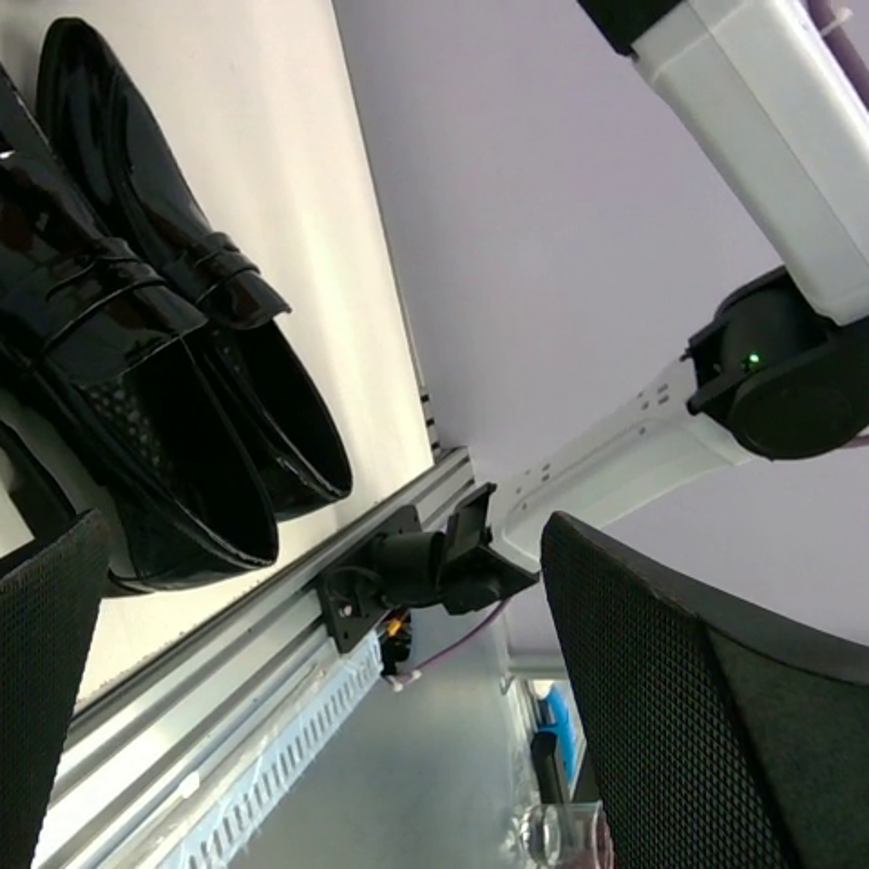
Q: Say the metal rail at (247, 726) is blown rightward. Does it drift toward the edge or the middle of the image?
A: the middle
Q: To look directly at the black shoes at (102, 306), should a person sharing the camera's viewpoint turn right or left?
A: left
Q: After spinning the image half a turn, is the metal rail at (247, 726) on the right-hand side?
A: yes
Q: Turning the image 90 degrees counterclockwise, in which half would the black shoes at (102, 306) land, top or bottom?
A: bottom
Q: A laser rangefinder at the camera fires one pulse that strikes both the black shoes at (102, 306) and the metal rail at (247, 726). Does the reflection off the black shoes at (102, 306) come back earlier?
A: yes
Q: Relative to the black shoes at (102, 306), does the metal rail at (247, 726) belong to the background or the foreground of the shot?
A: the background
